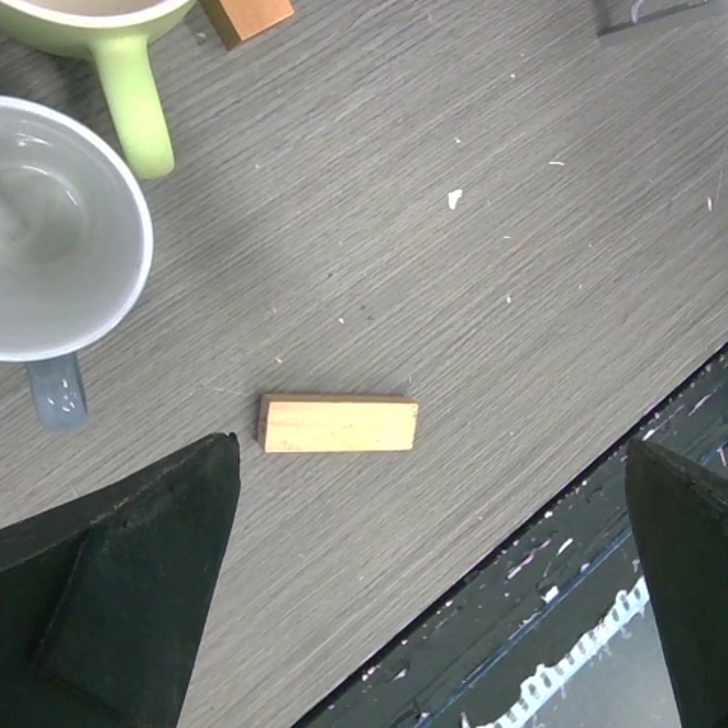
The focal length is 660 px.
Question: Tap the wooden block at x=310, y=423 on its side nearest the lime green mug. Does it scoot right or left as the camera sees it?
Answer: Right.

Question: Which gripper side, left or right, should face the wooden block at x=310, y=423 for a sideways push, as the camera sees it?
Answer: Left.

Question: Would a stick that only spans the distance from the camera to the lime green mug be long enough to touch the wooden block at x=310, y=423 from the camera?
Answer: No.

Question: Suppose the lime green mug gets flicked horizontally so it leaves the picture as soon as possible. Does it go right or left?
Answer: Left.

